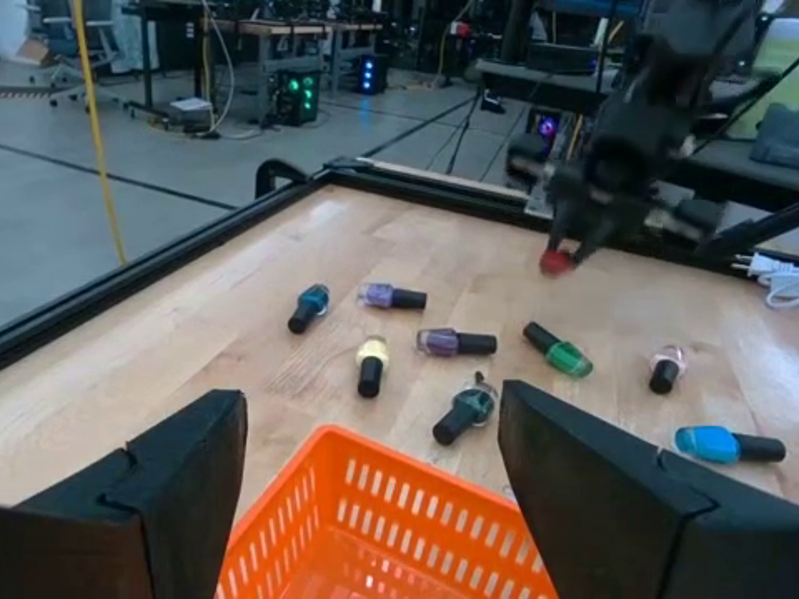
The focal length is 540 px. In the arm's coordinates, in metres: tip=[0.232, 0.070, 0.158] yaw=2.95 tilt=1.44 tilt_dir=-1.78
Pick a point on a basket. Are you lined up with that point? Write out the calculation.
Basket: at (367, 526)
Where the gripper would land, going straight down: below the picture
Error right in the picture: about 0.026 m
Error up in the picture: about 0.101 m
Picture right, in the arm's axes = (cos(yaw), sin(yaw)) = (cos(2.95), sin(2.95)) = (-0.982, 0.190)
Picture up, in the arm's axes = (-sin(yaw), cos(yaw)) = (-0.190, -0.982)
Move = error right * picture right + error up * picture up = 0.026 * (-0.982, 0.190) + 0.101 * (-0.190, -0.982) = (-0.045, -0.094) m
New position = tip + move = (0.232, 0.070) + (-0.045, -0.094) = (0.187, -0.024) m
Length of the move = sqrt((-0.045)^2 + (-0.094)^2) = 0.104 m
Lined up (within 0.02 m)? 0.104 >= 0.02, so no
